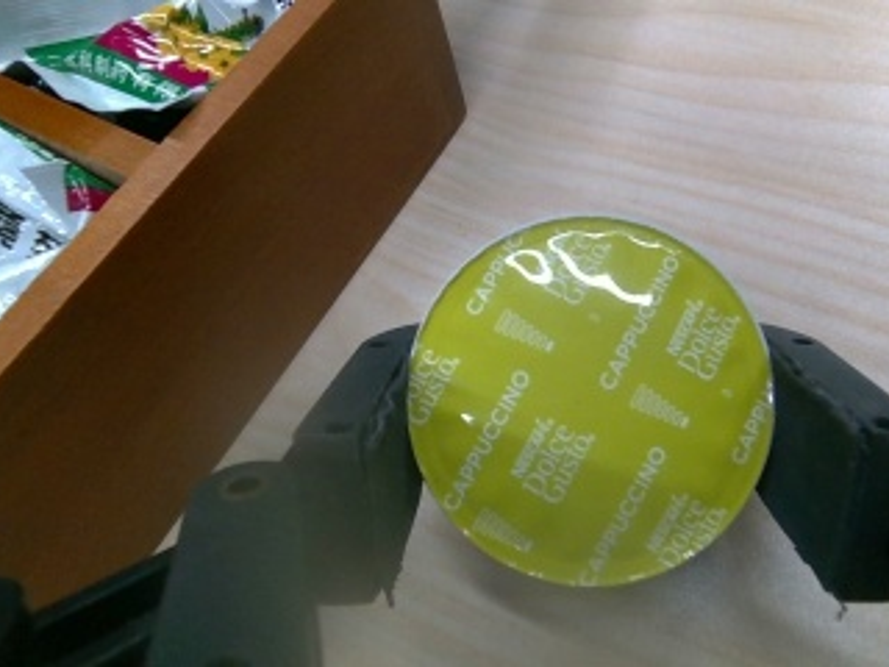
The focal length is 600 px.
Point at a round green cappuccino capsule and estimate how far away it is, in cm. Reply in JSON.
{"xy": [593, 409], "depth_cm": 7.9}
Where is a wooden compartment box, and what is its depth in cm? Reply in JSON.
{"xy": [106, 393], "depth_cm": 9.5}
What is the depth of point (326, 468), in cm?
6.9
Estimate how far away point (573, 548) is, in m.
0.077
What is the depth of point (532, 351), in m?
0.081
